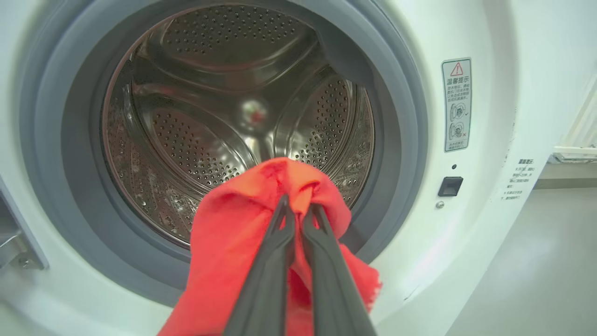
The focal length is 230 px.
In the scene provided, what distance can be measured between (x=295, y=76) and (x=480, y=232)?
1.270 ft

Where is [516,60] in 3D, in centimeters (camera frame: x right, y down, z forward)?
(16.5, -7.6, 16.4)

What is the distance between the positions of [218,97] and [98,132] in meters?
0.29

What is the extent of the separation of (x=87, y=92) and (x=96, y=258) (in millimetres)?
142

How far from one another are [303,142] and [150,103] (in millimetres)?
308

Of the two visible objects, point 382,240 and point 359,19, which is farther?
point 382,240

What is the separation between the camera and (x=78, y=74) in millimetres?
137

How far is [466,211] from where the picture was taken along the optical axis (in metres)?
0.24

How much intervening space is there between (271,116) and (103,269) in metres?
0.38

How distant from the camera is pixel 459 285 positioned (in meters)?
0.28

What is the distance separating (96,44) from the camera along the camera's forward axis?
0.13 m

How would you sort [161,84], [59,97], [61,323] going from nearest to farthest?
[59,97]
[61,323]
[161,84]

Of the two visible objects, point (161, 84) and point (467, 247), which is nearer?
point (467, 247)

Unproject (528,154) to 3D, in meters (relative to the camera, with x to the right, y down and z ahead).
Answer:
(0.216, -0.007, 0.205)

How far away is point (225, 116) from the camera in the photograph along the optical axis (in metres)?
0.49

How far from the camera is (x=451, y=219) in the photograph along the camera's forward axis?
24.5 centimetres

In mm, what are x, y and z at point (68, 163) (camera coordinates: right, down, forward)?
(-172, 1, 166)

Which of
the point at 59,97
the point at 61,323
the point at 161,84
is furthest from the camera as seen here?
the point at 161,84

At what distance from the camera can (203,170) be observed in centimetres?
50.3

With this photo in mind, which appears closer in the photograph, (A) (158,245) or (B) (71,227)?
(B) (71,227)

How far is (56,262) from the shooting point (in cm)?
19.0

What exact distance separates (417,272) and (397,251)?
43mm

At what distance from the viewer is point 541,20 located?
0.500ft
